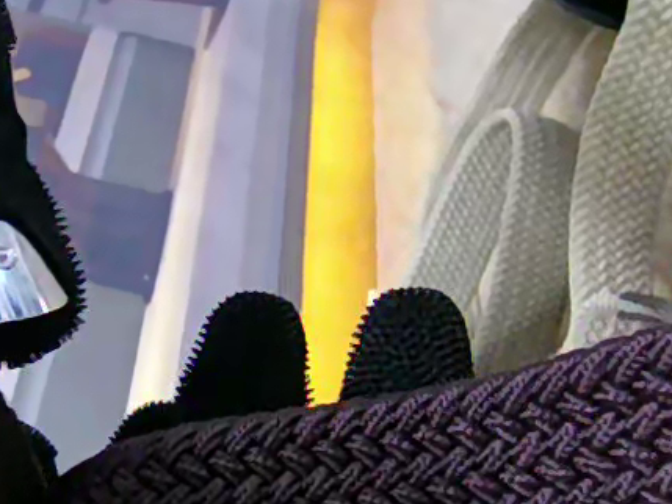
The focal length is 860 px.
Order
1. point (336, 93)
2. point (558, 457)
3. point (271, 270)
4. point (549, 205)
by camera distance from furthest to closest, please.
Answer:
1. point (336, 93)
2. point (271, 270)
3. point (549, 205)
4. point (558, 457)

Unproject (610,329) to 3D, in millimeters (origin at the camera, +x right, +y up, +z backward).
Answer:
(82, -25, -285)

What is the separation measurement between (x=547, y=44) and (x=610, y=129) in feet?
0.316

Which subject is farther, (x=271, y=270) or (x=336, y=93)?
(x=336, y=93)

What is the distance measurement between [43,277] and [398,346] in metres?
0.058

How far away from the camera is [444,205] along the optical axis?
41.2 cm

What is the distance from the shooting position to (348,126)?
80.8 centimetres

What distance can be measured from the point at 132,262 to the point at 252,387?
0.526 meters

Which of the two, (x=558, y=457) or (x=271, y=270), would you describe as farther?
(x=271, y=270)

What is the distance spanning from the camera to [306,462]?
0.099 meters

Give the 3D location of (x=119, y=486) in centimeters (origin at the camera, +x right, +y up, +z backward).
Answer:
(-2.6, -2.8, -9.8)

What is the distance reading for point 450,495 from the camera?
9.7cm

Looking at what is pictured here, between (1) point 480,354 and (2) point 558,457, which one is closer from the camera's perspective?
(2) point 558,457

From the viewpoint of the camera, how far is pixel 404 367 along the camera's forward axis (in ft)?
0.427

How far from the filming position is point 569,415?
100 millimetres

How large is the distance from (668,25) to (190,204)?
445 millimetres

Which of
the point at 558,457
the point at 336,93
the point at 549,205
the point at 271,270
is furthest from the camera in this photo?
the point at 336,93

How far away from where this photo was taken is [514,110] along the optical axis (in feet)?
1.259

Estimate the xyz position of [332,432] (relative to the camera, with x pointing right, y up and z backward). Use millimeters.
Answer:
(-1, -21, -101)

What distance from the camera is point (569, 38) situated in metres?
0.387

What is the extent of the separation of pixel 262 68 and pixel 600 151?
0.560 m

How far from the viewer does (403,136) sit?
71.5 cm

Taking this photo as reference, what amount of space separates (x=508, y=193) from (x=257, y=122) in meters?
0.442
